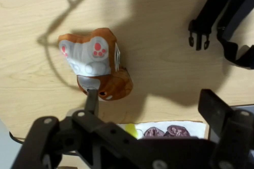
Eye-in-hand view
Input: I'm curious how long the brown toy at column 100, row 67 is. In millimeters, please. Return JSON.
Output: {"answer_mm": 106}
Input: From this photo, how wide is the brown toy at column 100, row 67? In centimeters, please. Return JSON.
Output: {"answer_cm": 7.4}
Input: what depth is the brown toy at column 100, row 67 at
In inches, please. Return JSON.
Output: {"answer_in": 10.3}
